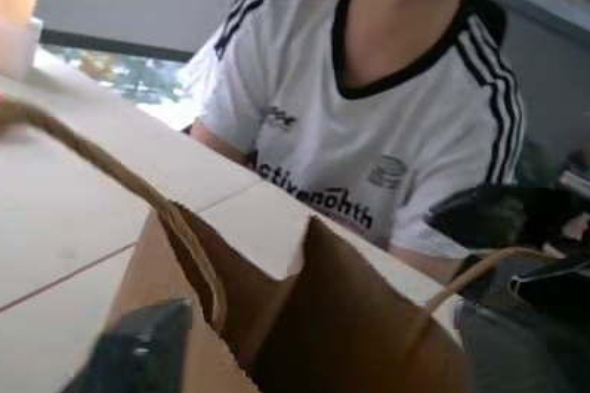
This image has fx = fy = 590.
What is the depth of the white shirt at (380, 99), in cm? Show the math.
Actual size: about 43.5 cm
Endpoints: (229, 13), (512, 174)
Size in the image = sqrt((512 - 229)^2 + (174 - 13)^2) = 326 px
Depth = focal length * actual size / size in the image = 590 * 43.5 / 326 = 78.7 cm
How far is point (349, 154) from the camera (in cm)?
80.5
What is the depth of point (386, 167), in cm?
78.7
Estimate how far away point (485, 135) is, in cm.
71.5
